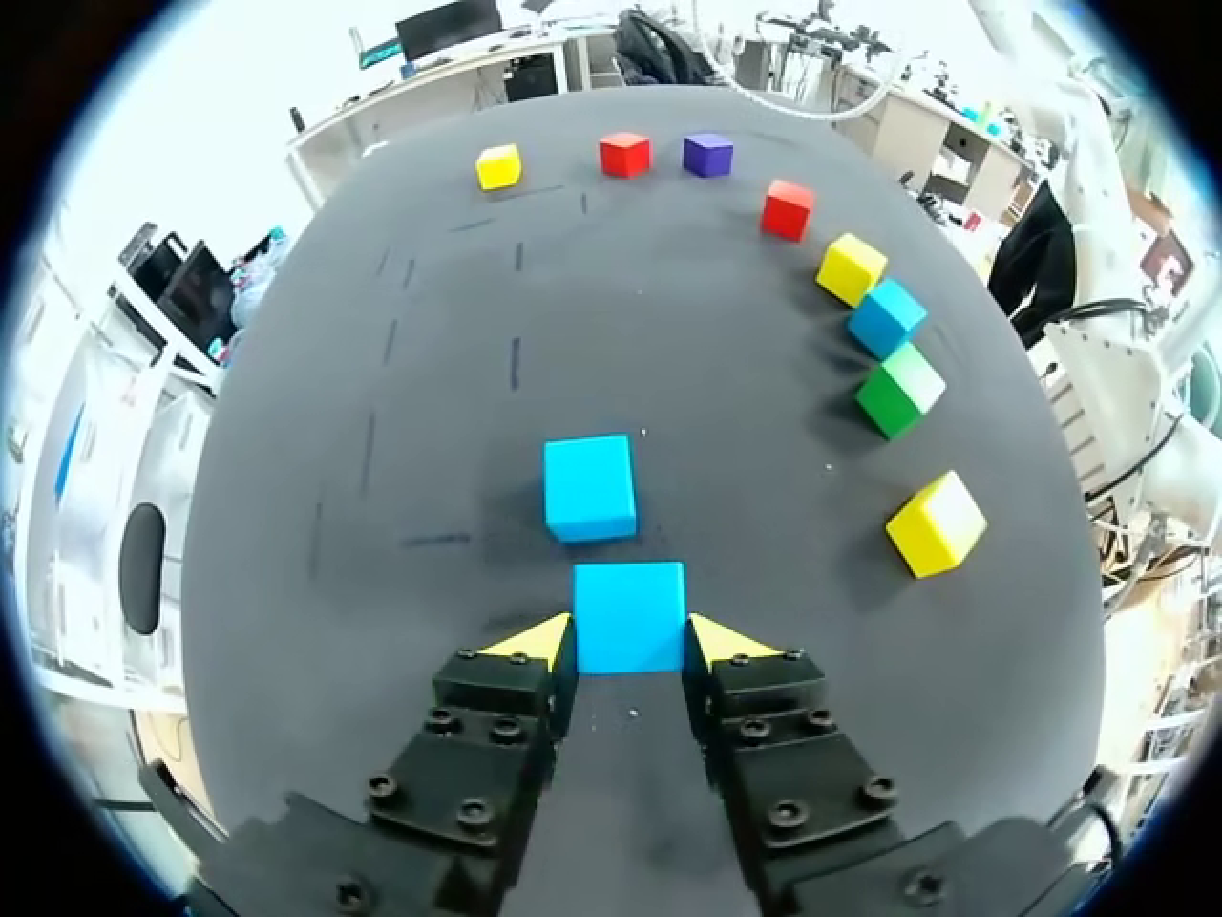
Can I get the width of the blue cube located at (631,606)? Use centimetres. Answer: 2.9 cm or so.
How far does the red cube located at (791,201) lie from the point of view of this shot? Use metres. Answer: I'd say 0.201 m.
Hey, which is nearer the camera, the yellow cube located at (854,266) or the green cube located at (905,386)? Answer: That's the green cube.
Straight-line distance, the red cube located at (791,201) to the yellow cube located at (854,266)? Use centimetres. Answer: They're about 6.6 cm apart.
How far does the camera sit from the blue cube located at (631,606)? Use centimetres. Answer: 10.2 cm from the camera.
